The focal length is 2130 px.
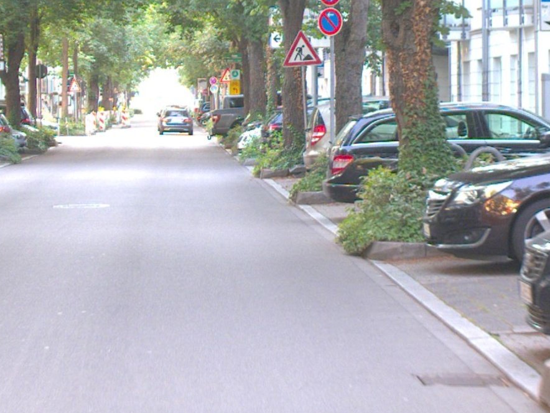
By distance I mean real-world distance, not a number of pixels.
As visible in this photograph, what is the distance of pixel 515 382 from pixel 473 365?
0.60 meters

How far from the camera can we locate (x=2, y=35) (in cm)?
6116

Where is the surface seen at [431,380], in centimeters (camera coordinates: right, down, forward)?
(88, 97, 1210)

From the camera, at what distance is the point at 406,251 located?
20560 millimetres

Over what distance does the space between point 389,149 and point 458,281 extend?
358 inches

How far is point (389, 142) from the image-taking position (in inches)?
1071

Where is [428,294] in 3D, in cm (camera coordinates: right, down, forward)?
(123, 70, 1720)

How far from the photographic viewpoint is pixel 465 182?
18.7 m

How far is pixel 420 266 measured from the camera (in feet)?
64.8

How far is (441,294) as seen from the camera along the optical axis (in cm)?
1702

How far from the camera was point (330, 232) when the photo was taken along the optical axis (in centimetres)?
2528

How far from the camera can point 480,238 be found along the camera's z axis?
60.0ft

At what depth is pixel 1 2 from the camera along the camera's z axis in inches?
2437

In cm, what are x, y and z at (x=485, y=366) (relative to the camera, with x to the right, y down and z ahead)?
(124, 94, 1269)

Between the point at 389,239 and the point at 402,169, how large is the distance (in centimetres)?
128
